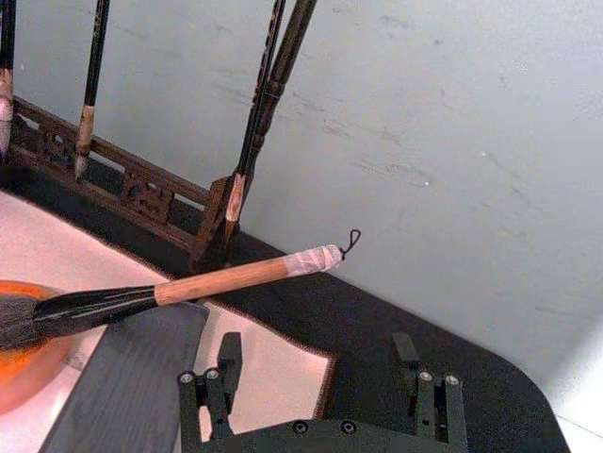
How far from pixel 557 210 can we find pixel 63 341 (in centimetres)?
46.2

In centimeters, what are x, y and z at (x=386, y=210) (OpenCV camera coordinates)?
(10.2, -1.9, 43.6)

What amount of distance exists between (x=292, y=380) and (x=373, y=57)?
1.059ft

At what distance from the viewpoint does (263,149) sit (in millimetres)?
452

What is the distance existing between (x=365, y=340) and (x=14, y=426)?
28.8 centimetres

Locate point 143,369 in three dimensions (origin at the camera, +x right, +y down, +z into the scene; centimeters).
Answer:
(-9.7, 8.9, 23.0)

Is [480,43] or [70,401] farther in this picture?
[480,43]

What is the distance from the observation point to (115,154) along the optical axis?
313 millimetres

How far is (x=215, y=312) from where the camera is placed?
0.341 metres

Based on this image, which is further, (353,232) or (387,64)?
(353,232)

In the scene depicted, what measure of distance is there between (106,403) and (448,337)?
0.369m

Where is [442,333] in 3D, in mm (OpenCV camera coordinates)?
(170, 127, 440)

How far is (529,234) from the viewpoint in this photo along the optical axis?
0.401m

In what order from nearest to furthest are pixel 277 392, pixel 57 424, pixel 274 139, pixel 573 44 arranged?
1. pixel 57 424
2. pixel 277 392
3. pixel 573 44
4. pixel 274 139

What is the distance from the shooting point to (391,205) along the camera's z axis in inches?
17.00

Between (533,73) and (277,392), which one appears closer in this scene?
(277,392)

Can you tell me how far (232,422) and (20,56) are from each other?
0.553 m

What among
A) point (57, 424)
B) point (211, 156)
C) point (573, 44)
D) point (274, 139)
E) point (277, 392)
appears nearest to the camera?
point (57, 424)

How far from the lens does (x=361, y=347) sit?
0.370 metres

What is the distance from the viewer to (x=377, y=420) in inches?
11.86

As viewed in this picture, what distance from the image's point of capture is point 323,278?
1.507ft

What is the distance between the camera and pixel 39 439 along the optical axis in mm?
215

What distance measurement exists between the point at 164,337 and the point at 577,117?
0.413 metres
